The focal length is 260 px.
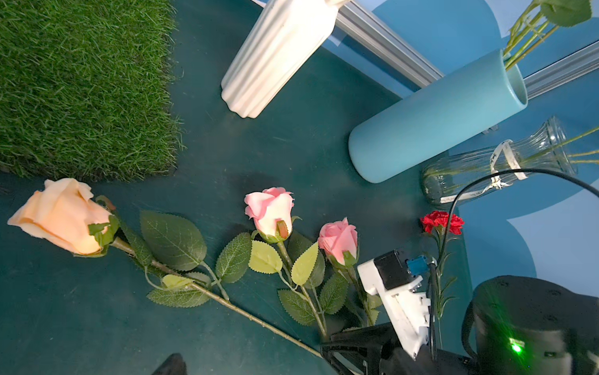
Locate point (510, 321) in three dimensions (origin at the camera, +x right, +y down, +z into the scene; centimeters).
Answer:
(13.9, 8.2, 17.6)

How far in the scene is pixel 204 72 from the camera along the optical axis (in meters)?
0.311

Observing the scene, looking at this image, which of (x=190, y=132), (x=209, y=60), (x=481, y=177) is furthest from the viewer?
(x=481, y=177)

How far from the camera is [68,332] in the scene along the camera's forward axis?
0.183 metres

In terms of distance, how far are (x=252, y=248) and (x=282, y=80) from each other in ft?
0.535

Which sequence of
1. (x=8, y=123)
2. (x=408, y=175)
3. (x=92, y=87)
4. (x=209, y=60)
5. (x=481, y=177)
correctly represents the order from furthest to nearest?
(x=408, y=175)
(x=481, y=177)
(x=209, y=60)
(x=92, y=87)
(x=8, y=123)

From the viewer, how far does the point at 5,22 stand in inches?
7.98

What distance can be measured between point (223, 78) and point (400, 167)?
0.900 feet

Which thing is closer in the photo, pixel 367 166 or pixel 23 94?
pixel 23 94

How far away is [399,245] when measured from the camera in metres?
0.459

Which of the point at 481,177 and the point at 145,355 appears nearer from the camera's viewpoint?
the point at 145,355

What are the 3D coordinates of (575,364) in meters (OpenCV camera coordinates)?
(0.160, 0.096, 0.154)

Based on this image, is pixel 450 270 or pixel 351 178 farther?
pixel 450 270

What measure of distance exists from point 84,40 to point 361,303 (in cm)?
41.1

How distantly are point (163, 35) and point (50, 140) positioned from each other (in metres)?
0.146

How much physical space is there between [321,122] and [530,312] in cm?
31.3

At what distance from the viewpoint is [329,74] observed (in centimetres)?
45.5

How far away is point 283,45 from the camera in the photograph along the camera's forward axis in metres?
0.237

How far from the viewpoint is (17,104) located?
0.636 feet

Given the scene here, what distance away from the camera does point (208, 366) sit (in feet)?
0.767

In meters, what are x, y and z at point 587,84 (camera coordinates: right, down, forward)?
(0.564, -0.188, 0.560)

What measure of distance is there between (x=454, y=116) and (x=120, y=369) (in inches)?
16.12

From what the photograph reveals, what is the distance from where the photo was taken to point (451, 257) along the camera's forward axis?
0.560m
